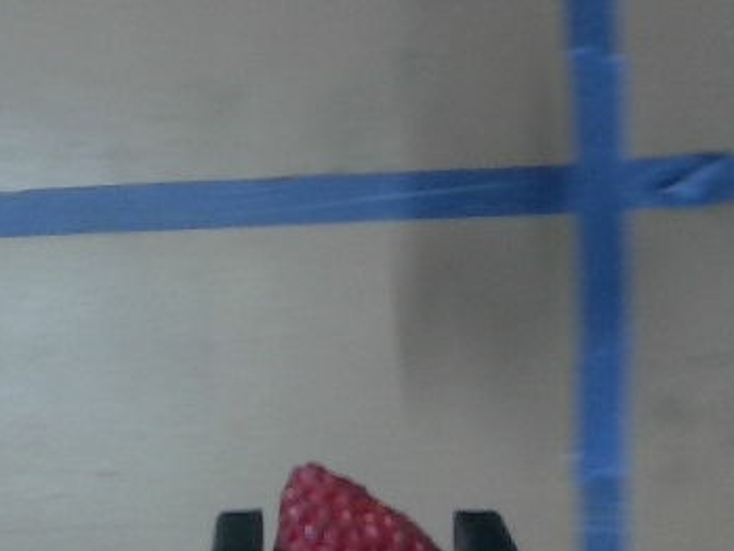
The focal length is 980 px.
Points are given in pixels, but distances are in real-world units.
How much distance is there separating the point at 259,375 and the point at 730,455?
0.321ft

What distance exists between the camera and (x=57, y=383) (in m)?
0.205

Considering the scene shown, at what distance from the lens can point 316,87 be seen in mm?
189

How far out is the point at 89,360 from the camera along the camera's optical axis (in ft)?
0.670

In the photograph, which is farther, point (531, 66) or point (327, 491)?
point (531, 66)

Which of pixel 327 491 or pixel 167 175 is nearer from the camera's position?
pixel 327 491

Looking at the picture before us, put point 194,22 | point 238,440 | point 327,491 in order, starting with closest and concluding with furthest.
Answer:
point 327,491
point 194,22
point 238,440

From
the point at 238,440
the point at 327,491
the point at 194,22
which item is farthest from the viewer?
the point at 238,440

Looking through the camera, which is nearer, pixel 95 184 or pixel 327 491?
pixel 327 491

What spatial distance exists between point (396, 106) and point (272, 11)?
0.030m

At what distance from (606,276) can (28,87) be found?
121 millimetres

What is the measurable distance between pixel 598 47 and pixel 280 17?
0.061 meters

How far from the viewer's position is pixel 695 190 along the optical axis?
7.65 inches

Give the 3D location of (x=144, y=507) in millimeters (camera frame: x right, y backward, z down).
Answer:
(-49, -213, 51)

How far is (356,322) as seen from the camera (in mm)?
202

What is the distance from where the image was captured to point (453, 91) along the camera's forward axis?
18.9cm

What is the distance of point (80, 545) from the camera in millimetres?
215

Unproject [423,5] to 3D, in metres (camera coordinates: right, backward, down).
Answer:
(0.011, -0.185, -0.052)

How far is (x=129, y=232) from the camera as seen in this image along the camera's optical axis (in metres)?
0.197

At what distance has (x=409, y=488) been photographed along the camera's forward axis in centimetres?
21.1

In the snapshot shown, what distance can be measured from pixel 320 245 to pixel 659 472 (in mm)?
85

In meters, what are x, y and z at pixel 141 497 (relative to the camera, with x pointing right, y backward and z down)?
(-0.049, -0.212, 0.048)

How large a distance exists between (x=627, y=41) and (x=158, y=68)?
0.296ft
